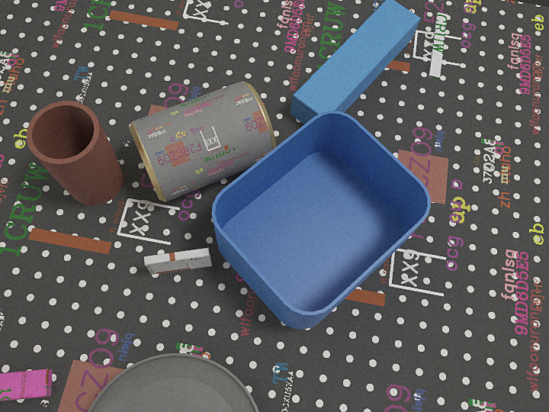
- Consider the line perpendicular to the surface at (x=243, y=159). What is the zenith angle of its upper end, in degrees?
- Approx. 74 deg.
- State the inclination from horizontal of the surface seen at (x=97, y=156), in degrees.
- Approx. 90 deg.
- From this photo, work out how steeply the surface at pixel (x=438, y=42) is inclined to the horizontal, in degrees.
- Approx. 0 deg.
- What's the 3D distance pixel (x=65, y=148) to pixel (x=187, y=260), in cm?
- Approx. 14.6 cm.
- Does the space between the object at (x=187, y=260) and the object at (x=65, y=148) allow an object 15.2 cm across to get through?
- Nope.
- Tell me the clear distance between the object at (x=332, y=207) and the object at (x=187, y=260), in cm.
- Approx. 1.0 cm.
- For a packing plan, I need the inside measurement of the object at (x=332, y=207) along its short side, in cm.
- Approx. 11.7 cm.
